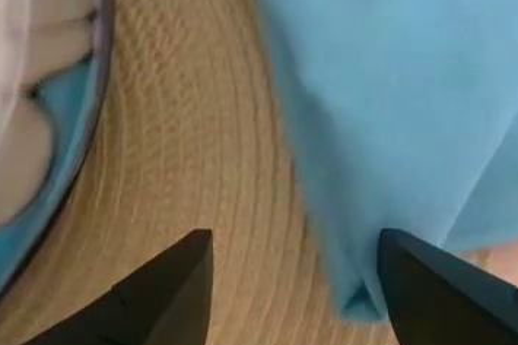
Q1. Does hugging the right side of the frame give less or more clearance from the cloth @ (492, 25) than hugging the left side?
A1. less

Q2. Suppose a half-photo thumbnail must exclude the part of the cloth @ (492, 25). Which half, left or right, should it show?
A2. left

